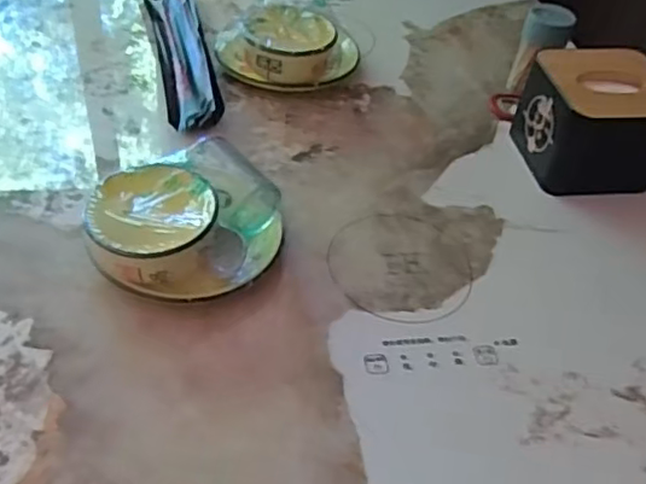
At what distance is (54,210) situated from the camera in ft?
1.85

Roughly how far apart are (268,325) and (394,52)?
420 mm

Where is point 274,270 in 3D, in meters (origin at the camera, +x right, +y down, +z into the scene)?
(-0.038, 0.023, 0.536)

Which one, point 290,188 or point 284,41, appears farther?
point 284,41

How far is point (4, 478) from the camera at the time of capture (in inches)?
15.55

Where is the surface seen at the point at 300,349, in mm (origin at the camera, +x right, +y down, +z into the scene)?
(-17, 76, 483)

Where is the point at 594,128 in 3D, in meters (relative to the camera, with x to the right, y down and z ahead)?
(0.226, -0.094, 0.593)

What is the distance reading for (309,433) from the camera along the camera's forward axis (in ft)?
1.44

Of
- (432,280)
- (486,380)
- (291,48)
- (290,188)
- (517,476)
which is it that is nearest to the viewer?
(517,476)

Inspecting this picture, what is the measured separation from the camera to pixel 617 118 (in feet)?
1.95

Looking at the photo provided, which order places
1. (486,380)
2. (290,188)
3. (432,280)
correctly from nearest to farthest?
(486,380) → (432,280) → (290,188)

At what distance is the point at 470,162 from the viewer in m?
0.66

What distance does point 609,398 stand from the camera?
0.48 meters

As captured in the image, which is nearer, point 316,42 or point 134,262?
point 134,262

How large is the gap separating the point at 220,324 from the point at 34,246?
0.17 metres

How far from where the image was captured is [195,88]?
671 millimetres

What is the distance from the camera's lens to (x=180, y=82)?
2.282 feet

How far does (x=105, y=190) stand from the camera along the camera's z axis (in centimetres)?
49.9

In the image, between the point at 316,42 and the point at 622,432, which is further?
the point at 316,42

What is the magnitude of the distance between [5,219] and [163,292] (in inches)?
6.66

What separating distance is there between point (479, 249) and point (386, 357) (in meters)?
0.14

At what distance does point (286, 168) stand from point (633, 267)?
0.30m

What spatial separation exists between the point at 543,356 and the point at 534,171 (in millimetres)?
211
